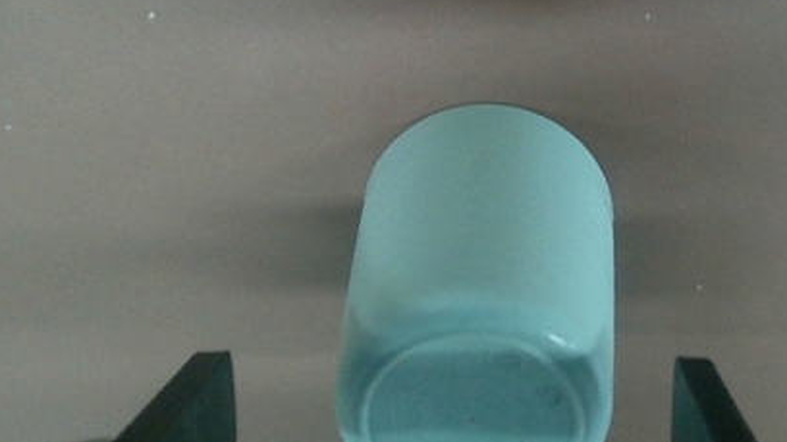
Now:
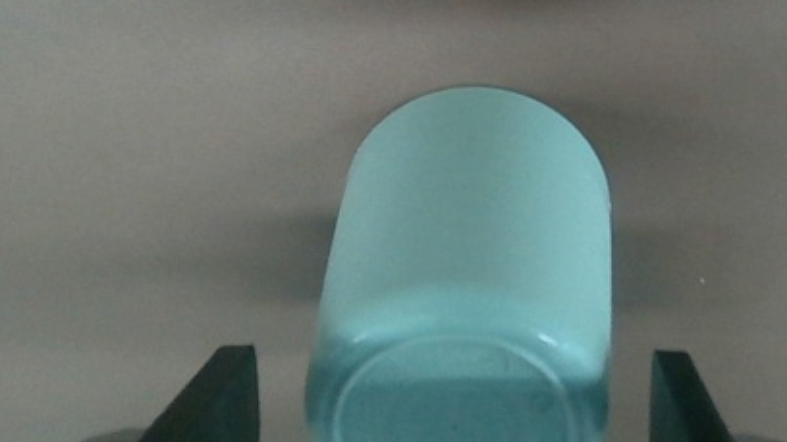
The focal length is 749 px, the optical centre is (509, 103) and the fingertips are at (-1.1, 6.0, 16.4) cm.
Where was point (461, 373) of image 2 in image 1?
[477, 370]
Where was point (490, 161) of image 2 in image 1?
[502, 175]
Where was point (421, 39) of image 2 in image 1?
[435, 54]
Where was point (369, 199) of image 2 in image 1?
[388, 210]
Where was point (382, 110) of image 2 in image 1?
[400, 125]
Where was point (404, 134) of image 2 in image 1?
[420, 149]
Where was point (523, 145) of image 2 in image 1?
[532, 160]
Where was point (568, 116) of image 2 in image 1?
[574, 131]
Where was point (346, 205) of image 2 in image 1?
[366, 214]
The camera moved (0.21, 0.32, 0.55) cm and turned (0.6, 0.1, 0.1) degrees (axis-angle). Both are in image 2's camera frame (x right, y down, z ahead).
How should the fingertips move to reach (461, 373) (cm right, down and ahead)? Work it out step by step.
In image 1: (477, 370)
Lens distortion: small
Without the rotation = (477, 370) rotated by (-0.6, -0.1, -0.1) degrees = (476, 379)
Shift in x = 476 − 461 = 15 px
Pixels from centre = 476 − 509 = -33 px
Depth = (focal length × move right − pixels from centre × move ahead) ÷ shift = (749 × 0.21 − (-33) × 0.55) ÷ 15 = (157.29 − (-18.15)) ÷ 15 = 175.44 ÷ 15 = 11.7 cm
Right of the camera = (x − centre x) × depth ÷ focal length = (461 − 509) × 11.7 ÷ 749 = -0.7 cm
Down from the camera = (y − centre y) × depth ÷ focal length = (373 − 103) × 11.7 ÷ 749 = 4.2 cm
From the fingertips = (right, down, depth) − fingertips = (-0.7, 4.2, 11.7) − (-1.1, 6.0, 16.4) = (0.4, -1.8, -4.7) cm
Between the fingers? no
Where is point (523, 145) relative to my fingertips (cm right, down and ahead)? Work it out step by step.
In image 1: (532, 160)
Lens distortion: small, but there's too little parallax to triangulate reliably
Estimated depth ≈ 17.9 cm
Right of the camera = (x − centre x) × depth ÷ focal length = (523 − 509) × 17.9 ÷ 749 = 0.3 cm
Down from the camera = (y − centre y) × depth ÷ focal length = (145 − 103) × 17.9 ÷ 749 = 1.0 cm
From the fingertips = (right, down, depth) − fingertips = (0.3, 1.0, 17.9) − (-1.1, 6.0, 16.4) = (1.4, -5.0, 1.5) cm
Between the fingers? no
